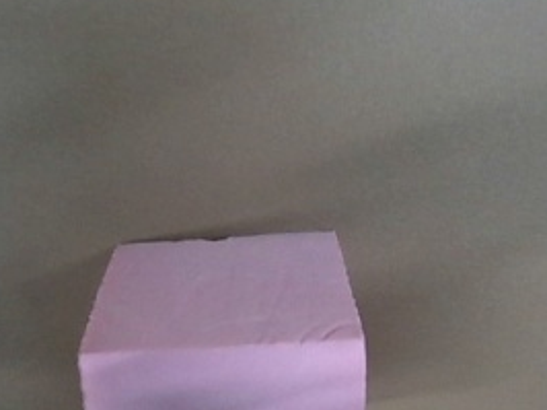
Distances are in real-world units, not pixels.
[INFO] range pixel x=188, y=209 to pixel x=402, y=291: 7 cm
[INFO] pixel x=535, y=176 → pixel x=50, y=62 length: 13 cm
[INFO] pixel x=50, y=62 depth value: 20 cm
[INFO] pixel x=239, y=186 z distance from camera: 22 cm
[INFO] distance camera to pixel x=445, y=124: 21 cm
